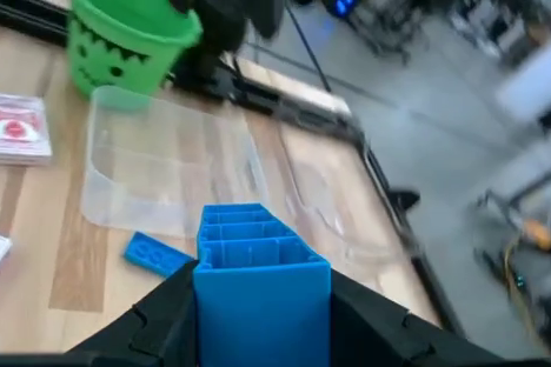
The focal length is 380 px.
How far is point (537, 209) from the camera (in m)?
3.249
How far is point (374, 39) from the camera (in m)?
5.213
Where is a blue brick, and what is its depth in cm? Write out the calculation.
Position in the image: (147, 253)
Endpoints: (150, 271), (163, 243)
Span in pixels = √((163 - 150)² + (271 - 243)²) = 31 px
Real span ≈ 3.4 cm
Distance from the camera = focal length · real span / span in pixels = 380 · 3.4 / 31 = 41.7 cm
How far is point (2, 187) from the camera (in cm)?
38.3
